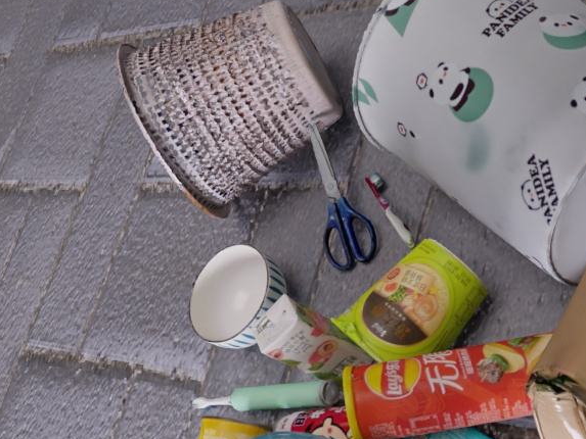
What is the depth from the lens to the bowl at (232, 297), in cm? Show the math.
Opposite edges: (260, 252), (207, 342)
Real size parallel to the image plane ≈ 11.7 cm
Size in the image = √((260 - 207)² + (342 - 252)²) = 104 px
Focal length ≈ 940 px
Distance from the camera = focal length × real size / size in the image = 940 × 11.7 / 104 = 105.8 cm
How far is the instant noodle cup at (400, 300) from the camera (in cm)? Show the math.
Opposite edges: (368, 353), (467, 266)
Real size parallel to the image plane ≈ 12.6 cm
Size in the image = √((467 - 368)² + (353 - 266)²) = 132 px
Distance from the camera = focal length × real size / size in the image = 940 × 12.6 / 132 = 89.7 cm
